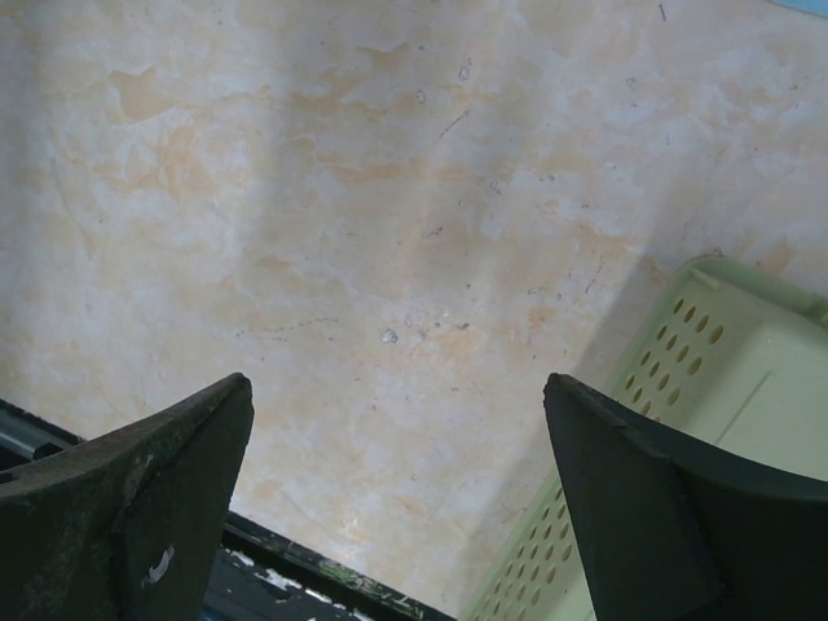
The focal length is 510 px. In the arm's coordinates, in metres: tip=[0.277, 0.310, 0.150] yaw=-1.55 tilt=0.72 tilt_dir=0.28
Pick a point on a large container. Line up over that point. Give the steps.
Large container: pixel (726, 365)
Spot straight below the gripper: (459, 308)
Offset right in the image ~ 0.107 m
Offset up in the image ~ -0.003 m
Image right, in the arm's axes = (cos(yaw), sin(yaw)) = (cos(-1.55), sin(-1.55)) = (0.021, -1.000)
Image up, in the arm's axes = (-sin(yaw), cos(yaw)) = (1.000, 0.021)
Move = offset right * image right + offset up * image up = 0.107 * (0.021, -1.000) + (-0.003) * (1.000, 0.021) = (-0.001, -0.107) m
Target = tip + move = (0.277, 0.310) + (-0.001, -0.107) = (0.276, 0.203) m
Distance to move = sqrt((-0.001)**2 + (-0.107)**2) = 0.107 m
Lined up before the move (within 0.02 m)? 0.107 >= 0.02, so no
